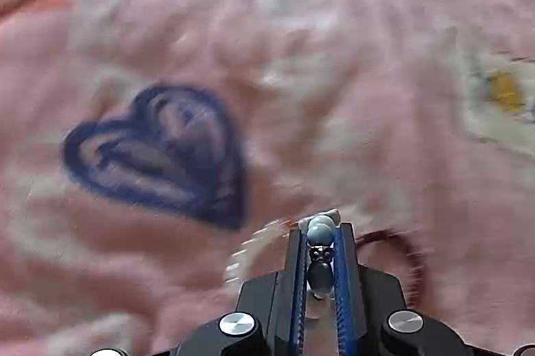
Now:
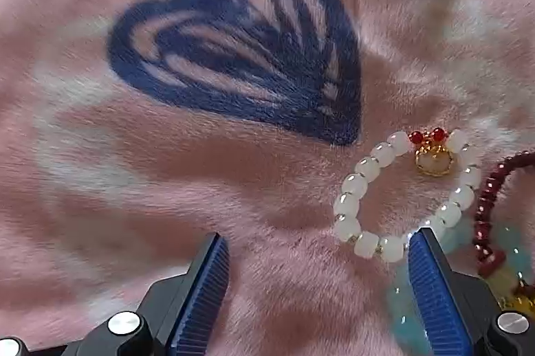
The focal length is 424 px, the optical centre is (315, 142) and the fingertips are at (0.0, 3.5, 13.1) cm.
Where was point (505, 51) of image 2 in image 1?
[364, 155]
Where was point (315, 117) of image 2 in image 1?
[213, 210]
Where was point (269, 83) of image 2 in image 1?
[179, 185]
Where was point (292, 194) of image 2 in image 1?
[195, 264]
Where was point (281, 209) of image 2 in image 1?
[187, 274]
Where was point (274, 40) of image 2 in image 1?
[184, 154]
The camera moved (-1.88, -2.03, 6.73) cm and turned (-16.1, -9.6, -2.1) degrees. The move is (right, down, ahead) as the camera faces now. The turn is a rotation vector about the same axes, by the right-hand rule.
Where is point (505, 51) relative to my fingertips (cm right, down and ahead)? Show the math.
In image 1: (364, 155)
Lens distortion: too large to triangulate
Estimated depth ≈ 20.6 cm
Right of the camera ≈ 10.2 cm
Down from the camera ≈ -4.9 cm
Offset = (right, down, depth) - fingertips = (10.2, -4.9, 20.6) - (0.0, 3.5, 13.1) = (10.2, -8.4, 7.5) cm
Between the fingers? no
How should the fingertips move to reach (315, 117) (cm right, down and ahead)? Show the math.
In image 1: (213, 210)
Lens distortion: too large to triangulate
Estimated depth ≈ 18.5 cm
Right of the camera = (x - centre x) · depth / focal length = (315 - 315) · 18.5 / 424 = 0.0 cm
Down from the camera = (y - centre y) · depth / focal length = (117 - 142) · 18.5 / 424 = -1.1 cm
Offset = (right, down, depth) - fingertips = (0.0, -1.1, 18.5) - (0.0, 3.5, 13.1) = (0.0, -4.6, 5.4) cm
Between the fingers? no
